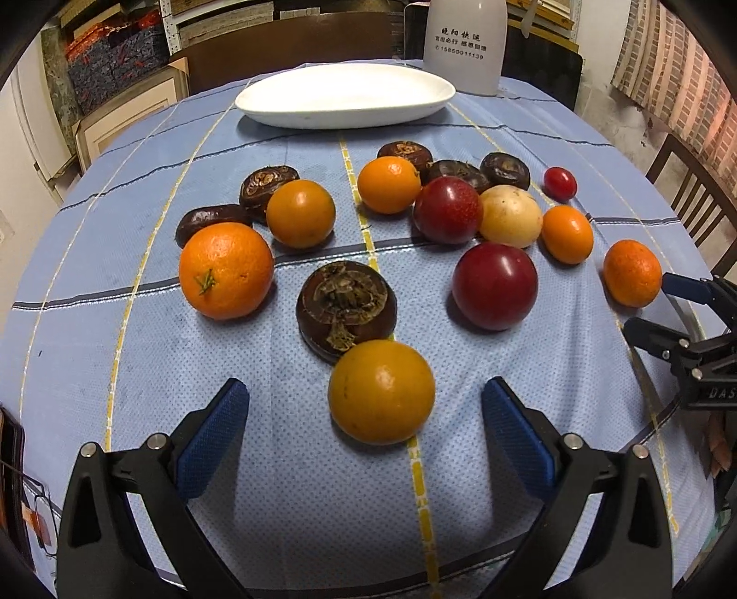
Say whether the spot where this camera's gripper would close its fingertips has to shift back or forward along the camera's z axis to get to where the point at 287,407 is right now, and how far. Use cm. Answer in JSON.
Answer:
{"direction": "back", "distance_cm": 2.2}

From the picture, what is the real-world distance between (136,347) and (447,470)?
0.553 ft

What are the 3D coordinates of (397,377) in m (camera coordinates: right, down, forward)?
(0.010, 0.022, 0.083)

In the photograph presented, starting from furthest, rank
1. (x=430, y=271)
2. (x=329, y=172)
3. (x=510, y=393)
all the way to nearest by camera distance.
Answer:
(x=329, y=172) → (x=430, y=271) → (x=510, y=393)

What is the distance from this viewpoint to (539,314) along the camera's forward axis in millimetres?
130

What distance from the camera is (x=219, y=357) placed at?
0.120 meters

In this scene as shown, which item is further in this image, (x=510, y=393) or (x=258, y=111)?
(x=258, y=111)

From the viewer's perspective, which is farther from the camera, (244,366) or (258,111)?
(258,111)

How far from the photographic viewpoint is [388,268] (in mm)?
148

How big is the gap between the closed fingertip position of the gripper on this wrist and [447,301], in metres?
0.055

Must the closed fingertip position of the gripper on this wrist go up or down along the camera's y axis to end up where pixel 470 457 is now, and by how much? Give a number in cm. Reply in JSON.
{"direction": "down", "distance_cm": 2.7}

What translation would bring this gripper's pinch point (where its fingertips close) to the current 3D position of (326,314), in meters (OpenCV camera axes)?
(-0.014, -0.031, -0.025)

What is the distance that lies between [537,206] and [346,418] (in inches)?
6.02

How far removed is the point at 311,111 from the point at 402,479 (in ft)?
0.819

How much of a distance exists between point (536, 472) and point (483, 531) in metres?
0.044

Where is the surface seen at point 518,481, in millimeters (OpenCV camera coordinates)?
(63, 73, 87)

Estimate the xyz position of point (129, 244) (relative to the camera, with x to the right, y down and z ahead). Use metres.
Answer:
(-0.188, -0.047, 0.165)

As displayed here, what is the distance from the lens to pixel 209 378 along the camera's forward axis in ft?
0.375

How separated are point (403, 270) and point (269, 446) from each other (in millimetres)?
106

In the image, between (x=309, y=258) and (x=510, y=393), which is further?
(x=309, y=258)

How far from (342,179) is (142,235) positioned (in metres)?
0.166

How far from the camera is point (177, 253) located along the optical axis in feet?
0.512

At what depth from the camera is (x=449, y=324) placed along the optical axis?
0.129 meters

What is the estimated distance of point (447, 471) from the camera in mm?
93

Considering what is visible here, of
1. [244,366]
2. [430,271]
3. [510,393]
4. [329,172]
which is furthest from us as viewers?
[329,172]

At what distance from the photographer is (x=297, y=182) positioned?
13.7cm

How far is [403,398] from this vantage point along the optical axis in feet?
0.267
